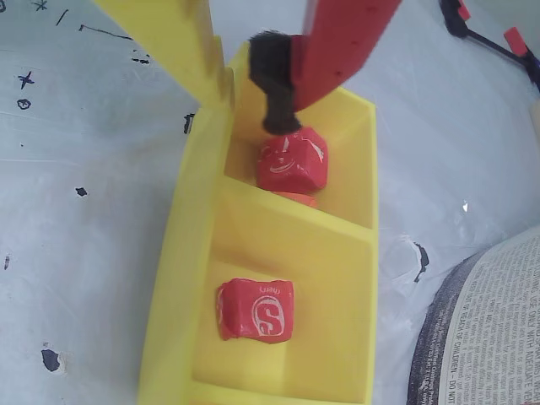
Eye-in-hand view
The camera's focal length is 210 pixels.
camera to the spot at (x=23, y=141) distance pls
12 centimeters.
